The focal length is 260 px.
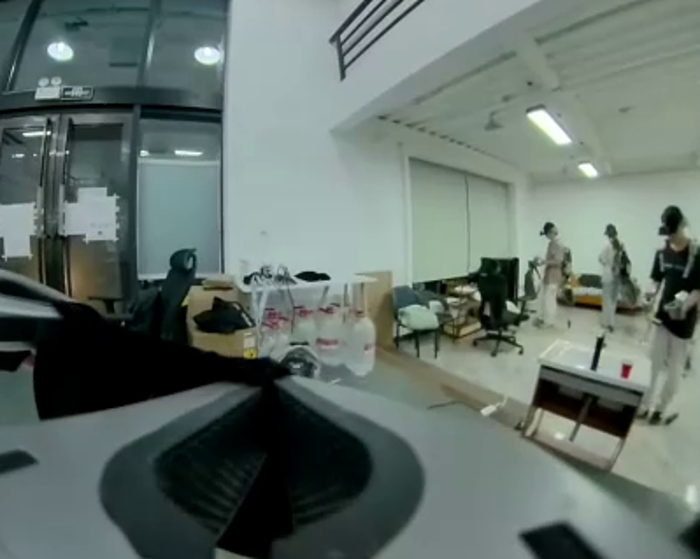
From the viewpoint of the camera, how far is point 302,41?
2.38 meters

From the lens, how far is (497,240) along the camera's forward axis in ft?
17.43

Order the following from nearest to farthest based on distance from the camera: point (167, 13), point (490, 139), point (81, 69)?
point (81, 69) → point (167, 13) → point (490, 139)

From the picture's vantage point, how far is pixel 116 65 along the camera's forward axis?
1.48 metres

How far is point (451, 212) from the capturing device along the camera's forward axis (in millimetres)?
4359

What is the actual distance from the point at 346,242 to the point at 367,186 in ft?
2.42

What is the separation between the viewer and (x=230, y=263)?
7.587ft

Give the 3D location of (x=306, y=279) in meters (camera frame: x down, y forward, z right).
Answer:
(0.004, 2.310, -0.376)

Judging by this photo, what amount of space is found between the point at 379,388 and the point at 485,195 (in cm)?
442.6

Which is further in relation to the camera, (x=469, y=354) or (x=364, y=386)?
(x=469, y=354)

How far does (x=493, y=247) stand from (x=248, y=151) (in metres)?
4.91

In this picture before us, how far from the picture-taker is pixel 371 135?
3.05m

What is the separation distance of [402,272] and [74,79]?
4452mm

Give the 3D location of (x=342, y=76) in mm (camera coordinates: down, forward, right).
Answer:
(-2341, 2612, 45)

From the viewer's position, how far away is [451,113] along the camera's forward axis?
9.456 ft

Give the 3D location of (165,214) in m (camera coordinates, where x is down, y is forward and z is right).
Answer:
(-0.622, 2.142, -1.794)

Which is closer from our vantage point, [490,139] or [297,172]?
[297,172]

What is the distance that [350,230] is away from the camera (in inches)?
118.83

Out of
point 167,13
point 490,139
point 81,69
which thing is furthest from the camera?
point 490,139

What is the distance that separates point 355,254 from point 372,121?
1689 mm

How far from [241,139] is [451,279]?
150.85 inches

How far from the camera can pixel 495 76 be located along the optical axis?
2050 mm

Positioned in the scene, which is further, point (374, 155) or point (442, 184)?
point (442, 184)
